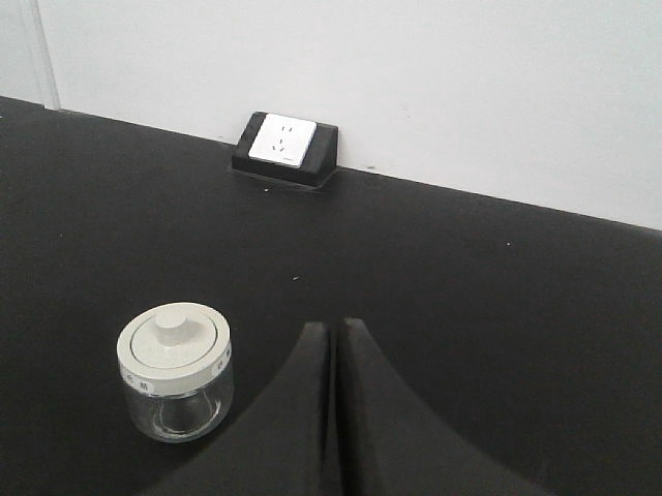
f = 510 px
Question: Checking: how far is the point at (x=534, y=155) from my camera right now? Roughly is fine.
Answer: ~725 mm

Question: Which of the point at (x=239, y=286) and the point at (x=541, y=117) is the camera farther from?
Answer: The point at (x=541, y=117)

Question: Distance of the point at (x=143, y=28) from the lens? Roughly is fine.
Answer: ~855 mm

